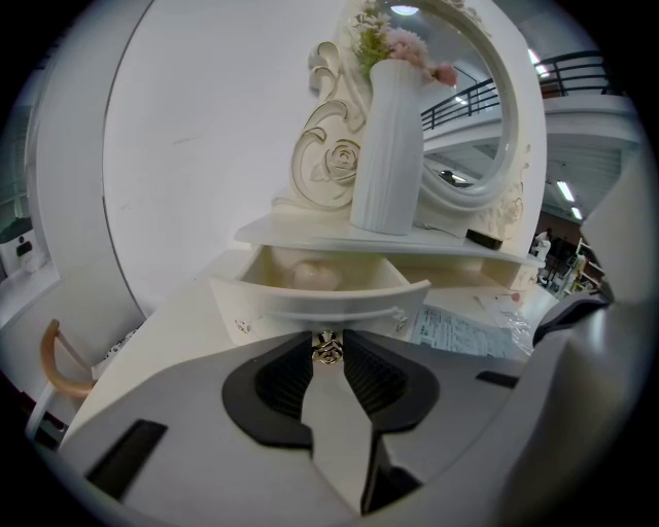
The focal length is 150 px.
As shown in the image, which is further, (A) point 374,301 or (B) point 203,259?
(B) point 203,259

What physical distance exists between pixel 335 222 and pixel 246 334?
0.171m

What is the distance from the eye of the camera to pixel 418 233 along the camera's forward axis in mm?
230

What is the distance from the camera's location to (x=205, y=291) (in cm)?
18.7

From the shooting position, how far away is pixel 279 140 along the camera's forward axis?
21.5cm

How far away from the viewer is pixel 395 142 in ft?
0.470

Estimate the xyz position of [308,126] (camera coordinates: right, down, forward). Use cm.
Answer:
(-3.3, -21.2, 19.7)

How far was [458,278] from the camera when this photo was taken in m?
0.291

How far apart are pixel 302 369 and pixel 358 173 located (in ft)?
0.710

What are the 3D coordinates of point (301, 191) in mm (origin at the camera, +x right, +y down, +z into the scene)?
(-45, -112, 237)

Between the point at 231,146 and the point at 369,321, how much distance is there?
0.339 metres

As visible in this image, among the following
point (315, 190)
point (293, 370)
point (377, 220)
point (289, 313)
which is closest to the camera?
point (293, 370)

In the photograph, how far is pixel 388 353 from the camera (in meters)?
0.064

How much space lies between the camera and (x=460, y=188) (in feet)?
0.815

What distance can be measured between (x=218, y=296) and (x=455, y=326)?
262 mm

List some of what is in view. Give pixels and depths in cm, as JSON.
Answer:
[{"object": "small metal knob", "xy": [327, 349], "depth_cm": 10.2}, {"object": "drawer", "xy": [310, 274], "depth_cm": 15.8}]

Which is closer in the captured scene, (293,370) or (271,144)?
(293,370)

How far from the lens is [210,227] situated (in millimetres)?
273
